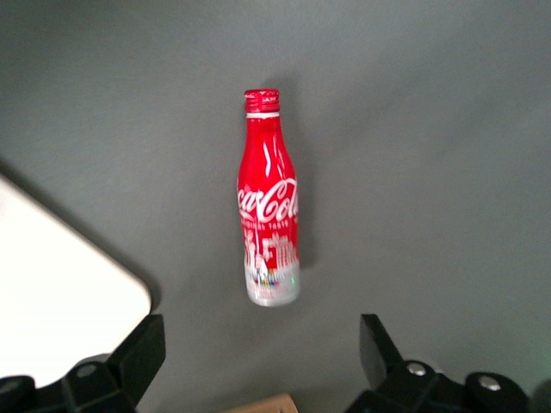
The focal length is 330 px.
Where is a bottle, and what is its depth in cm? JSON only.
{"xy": [269, 200], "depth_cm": 25.3}
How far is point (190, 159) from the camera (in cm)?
30.0
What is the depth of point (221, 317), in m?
0.36
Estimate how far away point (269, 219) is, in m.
0.26
